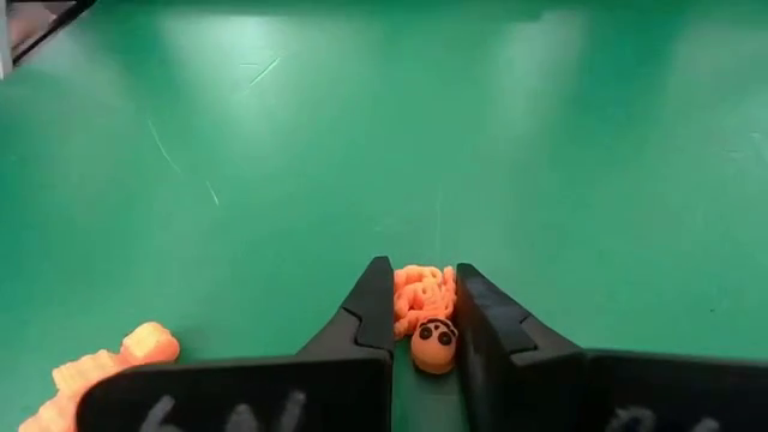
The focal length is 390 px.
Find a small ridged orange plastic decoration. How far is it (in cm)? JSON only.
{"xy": [150, 343], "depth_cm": 9.8}
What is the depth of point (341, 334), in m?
0.067
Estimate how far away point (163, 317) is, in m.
0.112
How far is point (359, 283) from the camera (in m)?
0.090
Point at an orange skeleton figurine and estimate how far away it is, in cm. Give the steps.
Location: (425, 287)
Opposite edges: (425, 267), (425, 371)
Apparent span = 371 - 267 = 104 px
Actual span ≈ 2.7 cm
Depth = focal length · actual span / apparent span = 390 · 2.7 / 104 = 10.1 cm
